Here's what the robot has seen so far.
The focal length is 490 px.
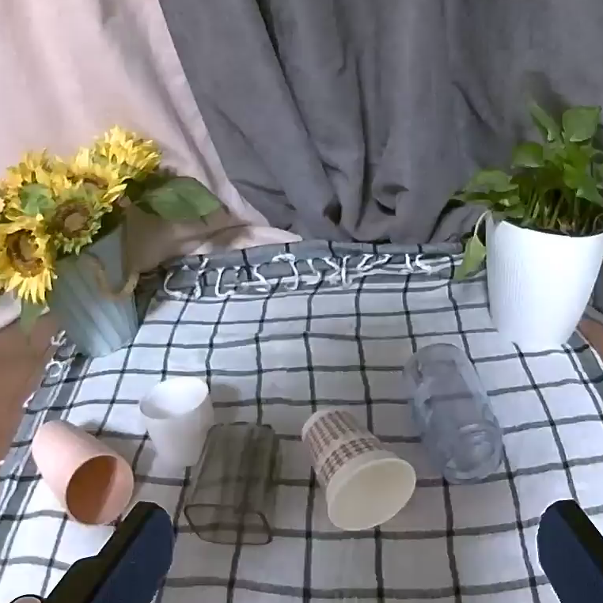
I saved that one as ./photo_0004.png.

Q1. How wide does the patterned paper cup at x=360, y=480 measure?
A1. About 61 millimetres across.

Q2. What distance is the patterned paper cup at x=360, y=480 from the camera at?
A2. Looks like 351 millimetres.

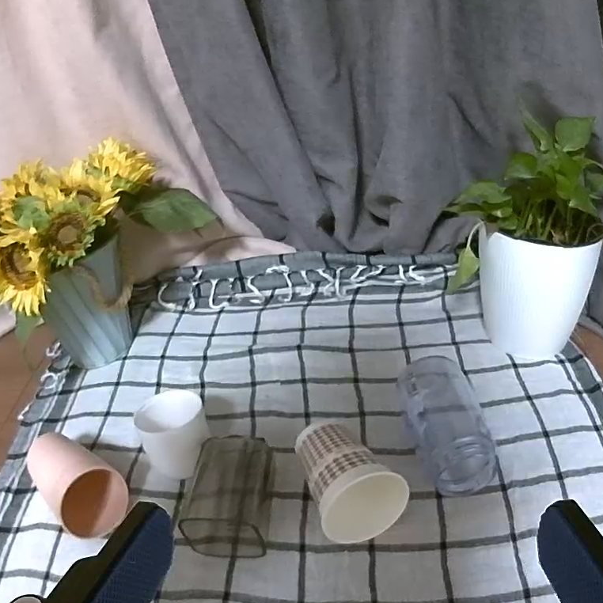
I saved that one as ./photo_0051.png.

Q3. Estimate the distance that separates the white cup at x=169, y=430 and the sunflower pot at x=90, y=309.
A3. The distance is about 241 millimetres.

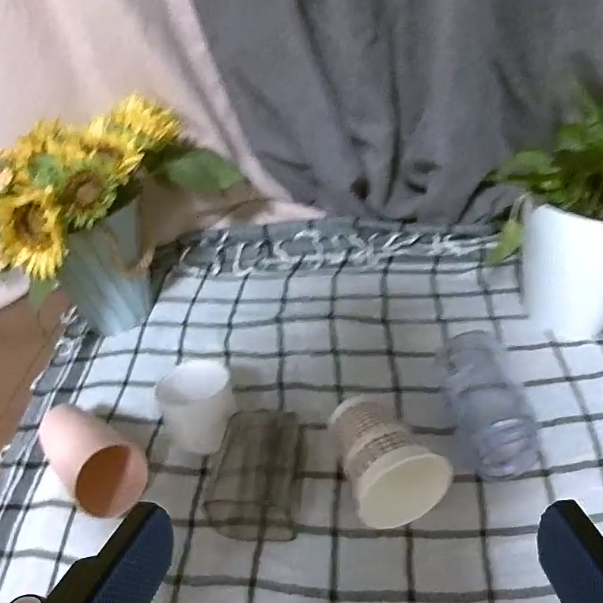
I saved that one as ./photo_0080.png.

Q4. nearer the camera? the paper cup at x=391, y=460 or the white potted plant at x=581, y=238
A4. The paper cup, I think.

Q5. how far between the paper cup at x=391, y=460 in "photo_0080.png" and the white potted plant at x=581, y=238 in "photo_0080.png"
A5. About 277 millimetres, straight-line.

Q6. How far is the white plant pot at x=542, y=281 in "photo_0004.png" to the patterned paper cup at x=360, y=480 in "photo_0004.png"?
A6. approx 285 millimetres

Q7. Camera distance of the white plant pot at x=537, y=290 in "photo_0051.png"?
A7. Its depth is about 476 millimetres.

